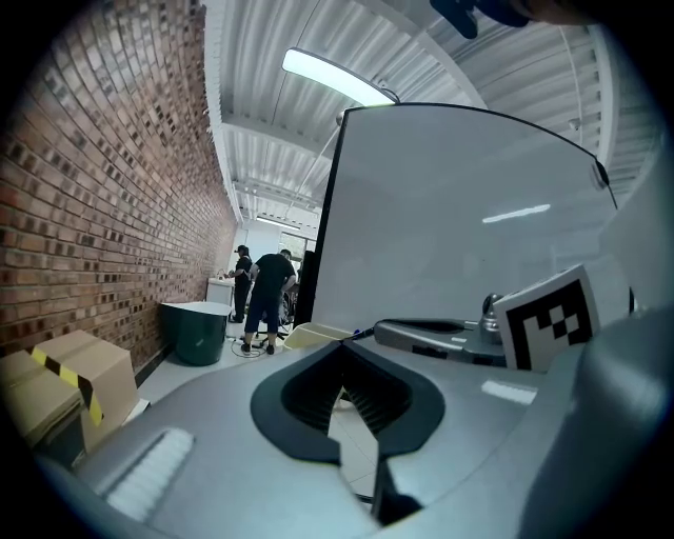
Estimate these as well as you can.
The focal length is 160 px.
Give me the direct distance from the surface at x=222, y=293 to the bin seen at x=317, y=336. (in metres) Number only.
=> 3.14
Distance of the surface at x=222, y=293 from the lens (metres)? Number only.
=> 2.59
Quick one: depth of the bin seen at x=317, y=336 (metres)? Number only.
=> 0.29
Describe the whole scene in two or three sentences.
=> The view is a wide, round fisheye image of an indoor room with a brick wall on the left and a white ridged ceiling. Two people in dark clothes stand in the background, with a green tub and taped cardboard boxes nearer the wall. A large pale panel stands on the right, with a black and white square pattern in front of it and dark, pointed parts low in the middle.
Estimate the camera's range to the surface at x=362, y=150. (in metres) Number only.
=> 0.40
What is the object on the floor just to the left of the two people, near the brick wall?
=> A dark green tub
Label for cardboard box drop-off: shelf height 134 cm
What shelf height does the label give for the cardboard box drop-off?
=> The label gives a shelf height of 134 cm.
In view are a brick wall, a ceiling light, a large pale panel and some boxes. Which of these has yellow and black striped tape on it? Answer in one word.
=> Boxes
